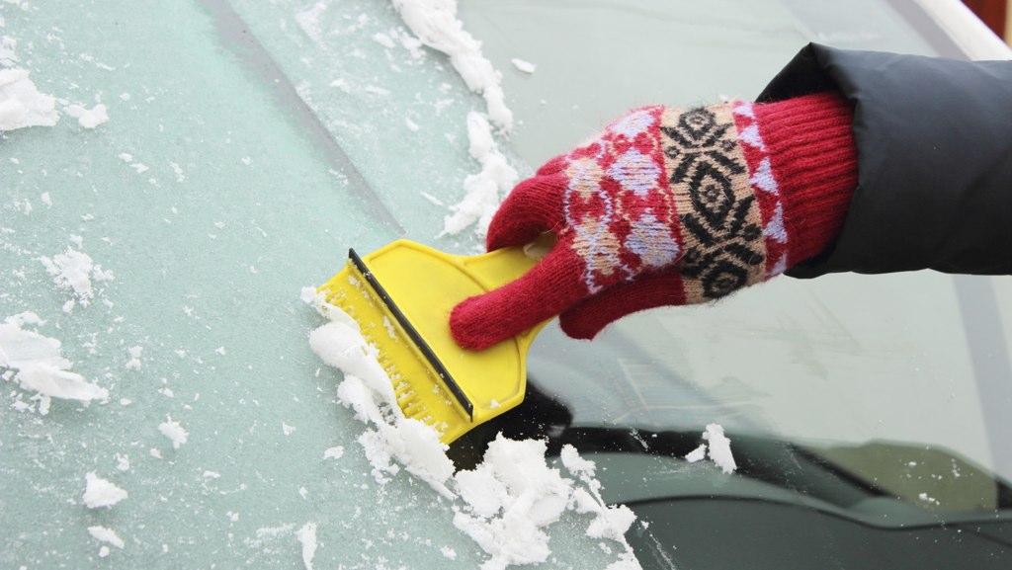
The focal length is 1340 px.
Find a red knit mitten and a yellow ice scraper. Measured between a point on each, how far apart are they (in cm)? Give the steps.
Red knit mitten: pixel (669, 213), depth ≈ 63.1 cm
Yellow ice scraper: pixel (423, 335), depth ≈ 66.9 cm
Gap in the image plane ≈ 13.2 cm
Depth gap = 66.9 - 63.1 = 3.8 cm
Straight-line distance = √(gap in the image plane² + depth gap²) = √(13.2² + 3.8²) = 13.7 cm
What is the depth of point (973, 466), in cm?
74.8
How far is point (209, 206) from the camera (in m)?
0.720
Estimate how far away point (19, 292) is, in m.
0.655
